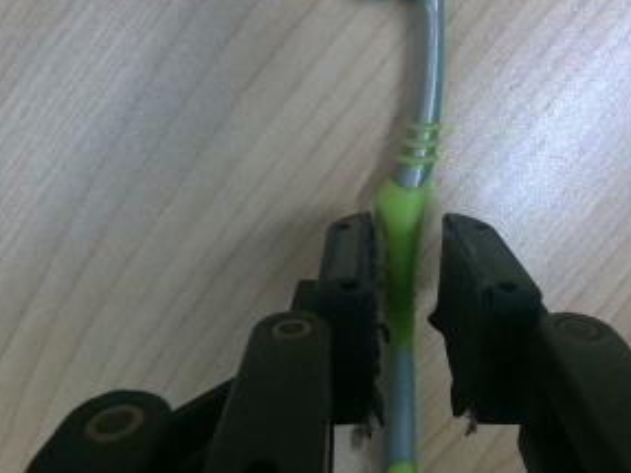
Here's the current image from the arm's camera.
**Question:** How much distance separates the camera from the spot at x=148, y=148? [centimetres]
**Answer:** Roughly 11.3 centimetres.

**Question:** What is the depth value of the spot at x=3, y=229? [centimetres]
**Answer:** Roughly 12.0 centimetres.

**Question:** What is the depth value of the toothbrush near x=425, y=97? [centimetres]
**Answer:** Roughly 10.0 centimetres.

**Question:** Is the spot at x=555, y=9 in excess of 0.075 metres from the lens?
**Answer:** Yes.

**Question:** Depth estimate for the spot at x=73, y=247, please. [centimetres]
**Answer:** Roughly 12.0 centimetres.

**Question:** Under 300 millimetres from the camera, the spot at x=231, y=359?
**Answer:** Yes.

